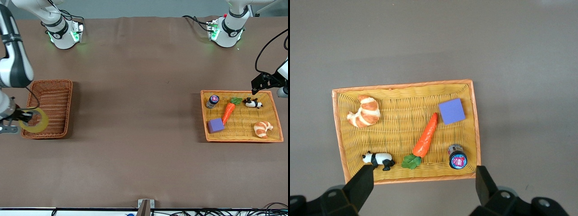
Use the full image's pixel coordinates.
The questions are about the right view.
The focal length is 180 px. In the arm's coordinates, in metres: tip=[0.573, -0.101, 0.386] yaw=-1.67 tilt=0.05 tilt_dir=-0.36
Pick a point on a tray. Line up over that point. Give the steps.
Tray: pixel (338, 131)
Going straight down, the gripper lands at: (430, 126)
Error right in the picture ≈ -0.260 m
Error up in the picture ≈ -0.006 m
Picture right, in the arm's axes = (cos(yaw), sin(yaw)) = (cos(-1.67), sin(-1.67)) = (-0.099, -0.995)
Picture up, in the arm's axes = (-sin(yaw), cos(yaw)) = (0.995, -0.099)
Move = error right × picture right + error up × picture up = -0.260 × (-0.099, -0.995) + (-0.006) × (0.995, -0.099) = (0.020, 0.259) m
Target = tip + move = (0.573, -0.101) + (0.020, 0.259) = (0.593, 0.158) m
Length of the move = √(0.020² + 0.259²) = 0.260 m
Lined up before moving (within 0.02 m)? 0.260 ≥ 0.02, so no
